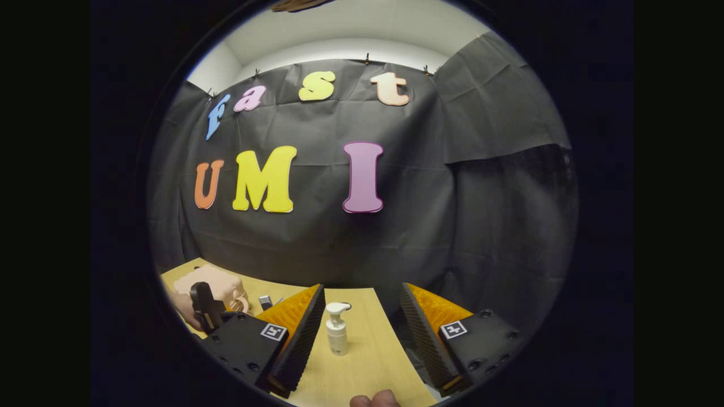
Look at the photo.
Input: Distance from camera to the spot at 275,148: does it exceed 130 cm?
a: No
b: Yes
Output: a
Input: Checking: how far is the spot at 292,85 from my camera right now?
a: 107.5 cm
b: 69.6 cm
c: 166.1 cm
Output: b
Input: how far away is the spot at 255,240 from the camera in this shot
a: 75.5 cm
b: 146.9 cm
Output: a
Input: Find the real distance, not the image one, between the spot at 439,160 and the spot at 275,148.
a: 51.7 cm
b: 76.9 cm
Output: b
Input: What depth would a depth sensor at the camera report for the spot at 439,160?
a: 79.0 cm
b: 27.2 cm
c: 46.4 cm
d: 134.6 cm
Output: a
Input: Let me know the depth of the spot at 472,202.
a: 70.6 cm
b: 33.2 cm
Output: a
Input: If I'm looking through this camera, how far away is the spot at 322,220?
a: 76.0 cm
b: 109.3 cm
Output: a
